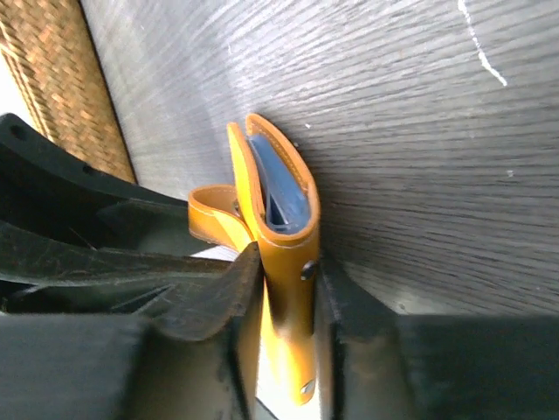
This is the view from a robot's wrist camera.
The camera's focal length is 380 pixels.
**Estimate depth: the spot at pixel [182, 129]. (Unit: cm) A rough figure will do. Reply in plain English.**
The spot at pixel [182, 129] appears at a camera distance of 23 cm.

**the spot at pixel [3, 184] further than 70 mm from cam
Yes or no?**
yes

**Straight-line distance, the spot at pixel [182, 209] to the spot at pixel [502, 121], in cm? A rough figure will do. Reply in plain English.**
A string stretched from the spot at pixel [182, 209] to the spot at pixel [502, 121] would measure 14 cm.

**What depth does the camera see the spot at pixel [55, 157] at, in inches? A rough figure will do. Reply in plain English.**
From where the picture was taken, the spot at pixel [55, 157] is about 7 in away.

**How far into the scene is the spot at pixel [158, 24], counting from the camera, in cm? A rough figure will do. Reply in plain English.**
Relative to the camera, the spot at pixel [158, 24] sits at a depth of 21 cm.

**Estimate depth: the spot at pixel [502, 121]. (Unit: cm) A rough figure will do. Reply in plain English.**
Seen from the camera, the spot at pixel [502, 121] lies at a depth of 8 cm.

